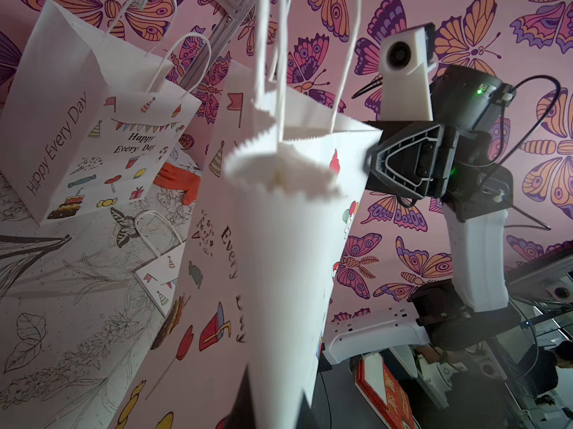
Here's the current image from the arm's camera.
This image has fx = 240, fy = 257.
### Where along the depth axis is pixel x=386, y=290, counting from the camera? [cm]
Close to 75.9 cm.

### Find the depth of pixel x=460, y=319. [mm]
That's 418 mm.

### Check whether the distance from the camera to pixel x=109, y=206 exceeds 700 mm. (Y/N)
N.

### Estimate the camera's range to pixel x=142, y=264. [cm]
Somewhere near 46.3 cm.

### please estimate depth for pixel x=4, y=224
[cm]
It's about 33.3 cm away.

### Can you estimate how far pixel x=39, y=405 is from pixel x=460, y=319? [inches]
About 23.5 in, straight-line.

